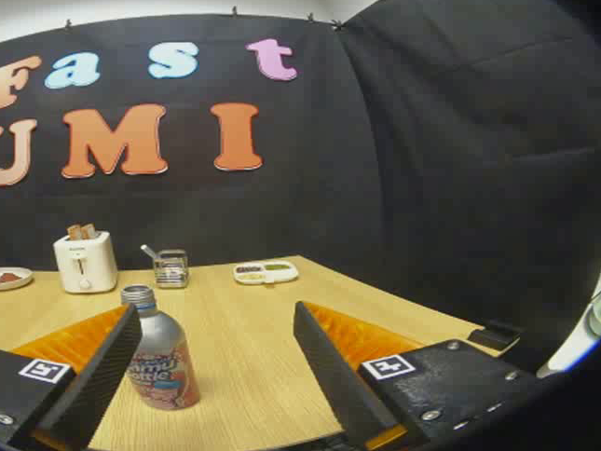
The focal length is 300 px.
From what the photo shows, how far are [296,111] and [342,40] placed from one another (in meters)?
0.479

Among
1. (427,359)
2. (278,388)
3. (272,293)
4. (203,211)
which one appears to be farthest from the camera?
(203,211)

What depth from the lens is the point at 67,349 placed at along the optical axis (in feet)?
0.254

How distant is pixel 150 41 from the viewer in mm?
768

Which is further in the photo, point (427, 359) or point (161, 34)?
point (161, 34)

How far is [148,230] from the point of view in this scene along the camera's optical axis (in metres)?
0.853

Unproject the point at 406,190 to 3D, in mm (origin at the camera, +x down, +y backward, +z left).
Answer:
(-124, -983, -374)

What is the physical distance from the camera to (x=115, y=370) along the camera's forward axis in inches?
3.54

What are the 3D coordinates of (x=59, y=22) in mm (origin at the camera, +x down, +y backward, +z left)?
(-1004, -655, 940)

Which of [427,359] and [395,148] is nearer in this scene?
[427,359]

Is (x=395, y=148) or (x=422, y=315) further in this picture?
(x=395, y=148)

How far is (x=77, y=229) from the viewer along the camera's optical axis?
0.654m

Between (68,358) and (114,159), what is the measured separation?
0.917m

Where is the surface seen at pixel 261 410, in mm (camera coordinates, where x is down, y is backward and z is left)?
(226, -258, 20)

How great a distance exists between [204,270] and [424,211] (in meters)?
0.736

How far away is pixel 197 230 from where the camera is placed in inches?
35.70

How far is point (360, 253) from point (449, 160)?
476mm

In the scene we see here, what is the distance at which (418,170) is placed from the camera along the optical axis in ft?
3.045

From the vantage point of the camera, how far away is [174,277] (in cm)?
67.3

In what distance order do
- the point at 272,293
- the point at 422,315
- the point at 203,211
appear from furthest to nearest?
the point at 203,211 → the point at 272,293 → the point at 422,315

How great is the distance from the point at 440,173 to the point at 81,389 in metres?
0.989

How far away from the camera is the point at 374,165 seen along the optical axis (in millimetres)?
1042

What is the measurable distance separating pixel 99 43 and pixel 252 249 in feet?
3.375
